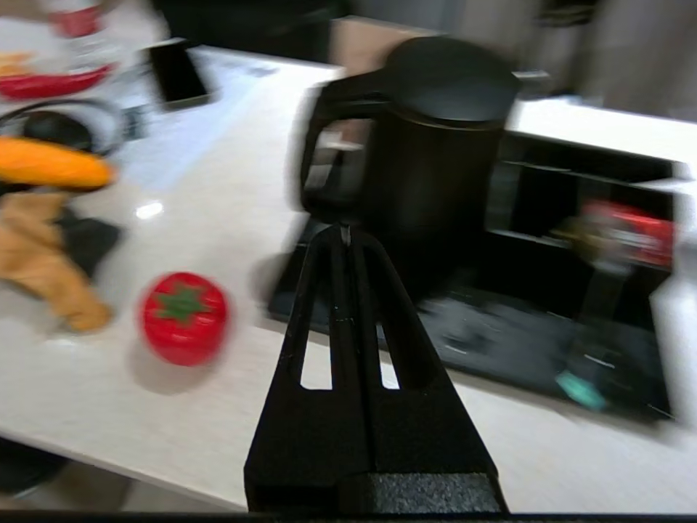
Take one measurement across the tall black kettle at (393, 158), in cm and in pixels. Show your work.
Physical size ~ 15.2 cm
Edges: (305, 136), (488, 182)
Apparent size = sqrt((488 - 305)**2 + (182 - 136)**2) = 189 px
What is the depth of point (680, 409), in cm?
39.3
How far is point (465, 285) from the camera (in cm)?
46.6
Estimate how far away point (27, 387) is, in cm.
39.7
